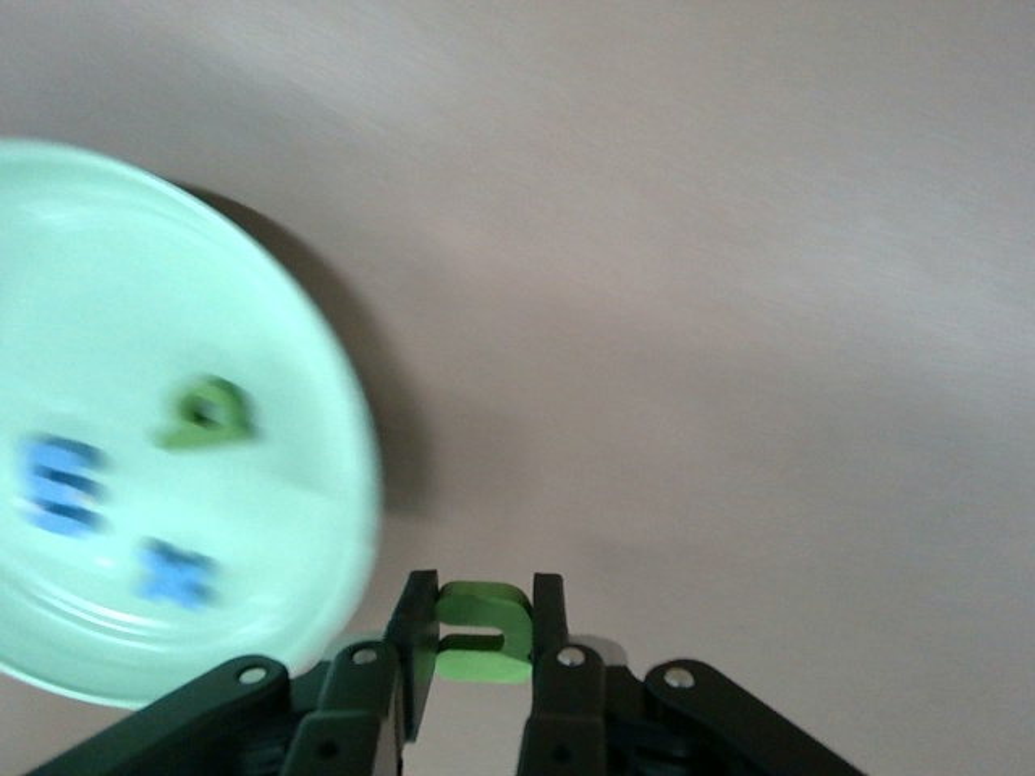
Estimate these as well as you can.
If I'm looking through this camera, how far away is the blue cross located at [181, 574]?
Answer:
9.4 inches
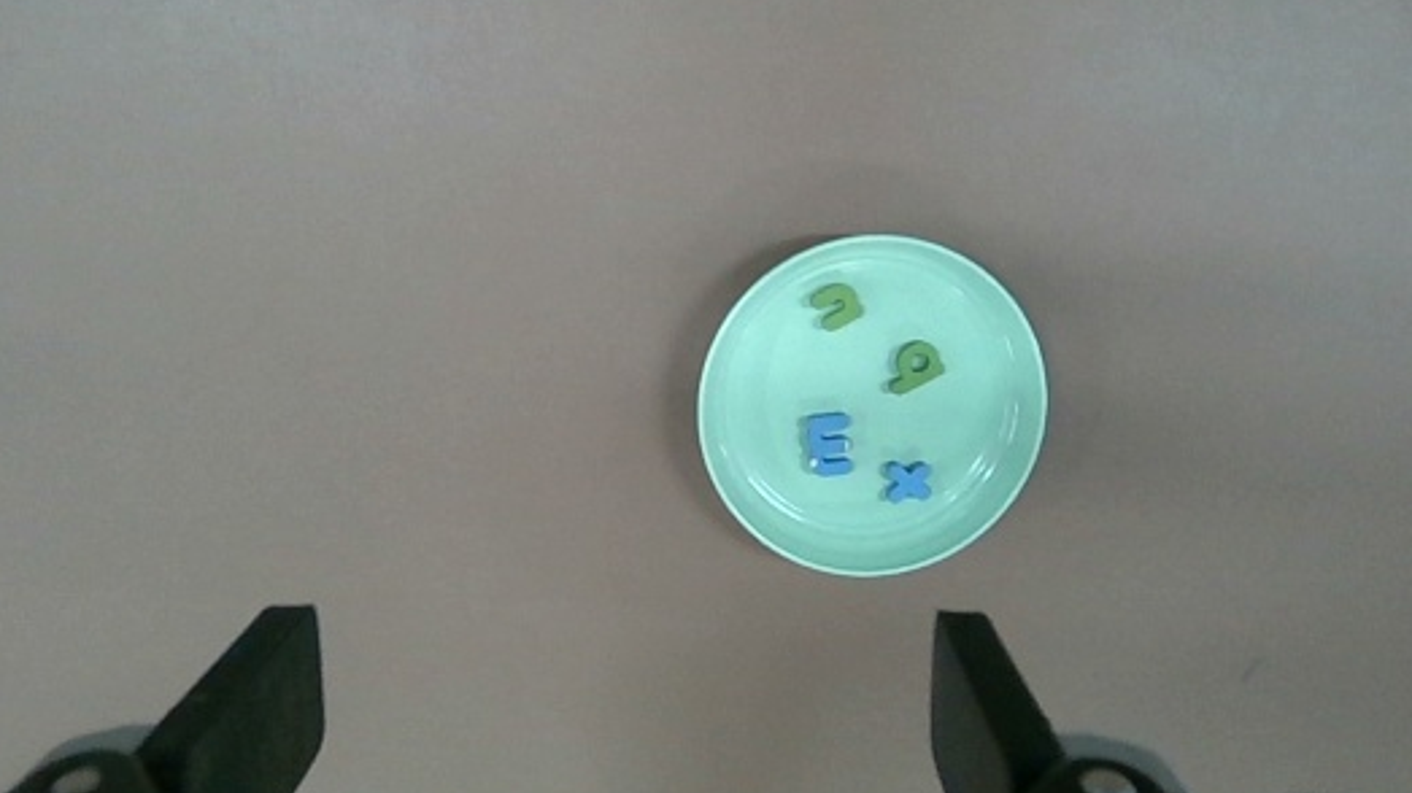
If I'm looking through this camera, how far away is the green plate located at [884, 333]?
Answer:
24.0 inches
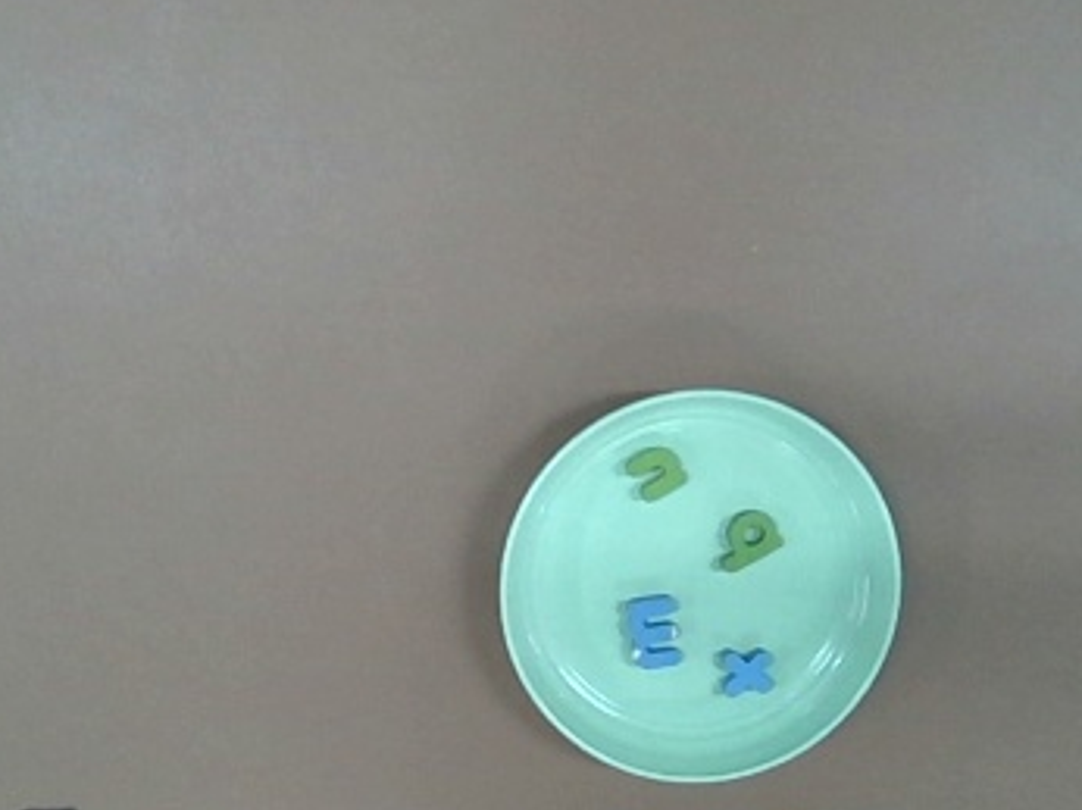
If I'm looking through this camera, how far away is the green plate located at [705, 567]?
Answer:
24.4 inches
